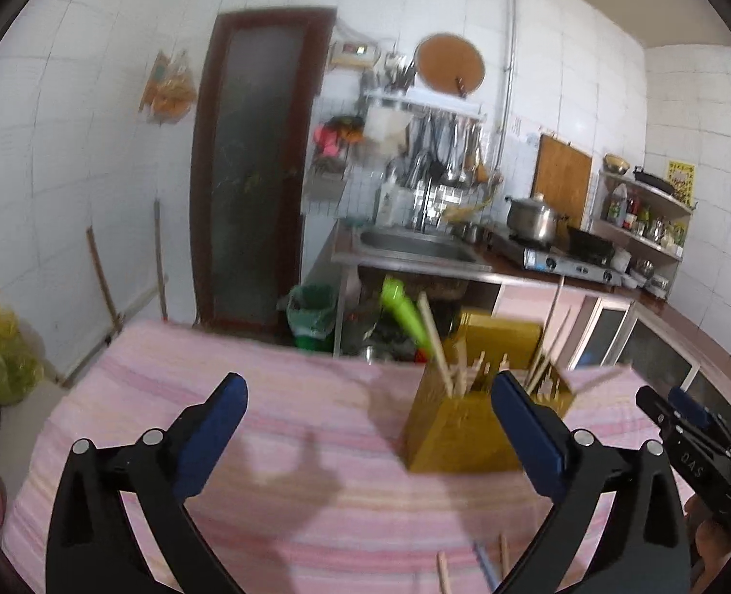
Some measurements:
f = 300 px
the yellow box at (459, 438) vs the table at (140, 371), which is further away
The table is the more distant one.
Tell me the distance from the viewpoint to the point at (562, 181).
Approximately 136.7 cm.
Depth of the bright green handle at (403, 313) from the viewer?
Its depth is about 24.9 cm.
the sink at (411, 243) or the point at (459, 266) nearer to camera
The closer one is the point at (459, 266).
